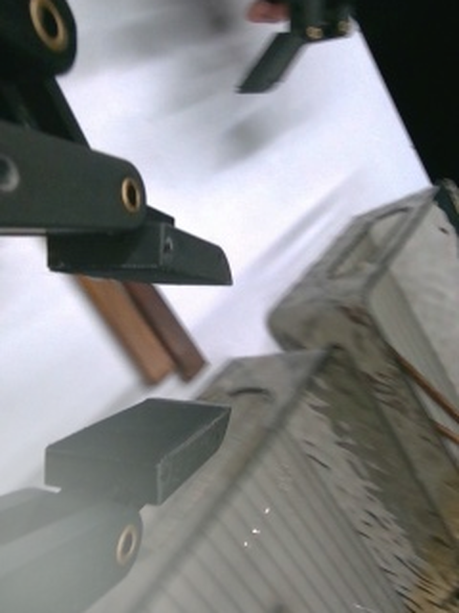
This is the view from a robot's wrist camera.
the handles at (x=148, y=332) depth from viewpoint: 0.205 m
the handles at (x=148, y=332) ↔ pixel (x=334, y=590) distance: 0.208 m
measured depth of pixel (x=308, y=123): 0.333 m
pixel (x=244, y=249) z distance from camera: 0.268 m
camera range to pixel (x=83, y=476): 0.075 m
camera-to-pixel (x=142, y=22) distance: 0.249 m
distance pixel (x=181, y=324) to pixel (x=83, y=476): 0.143 m
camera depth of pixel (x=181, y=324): 0.217 m
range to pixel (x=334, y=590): 0.265 m
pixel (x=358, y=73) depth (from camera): 0.392 m
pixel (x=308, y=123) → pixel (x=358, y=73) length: 0.112 m
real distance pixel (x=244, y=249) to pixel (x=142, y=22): 0.151 m
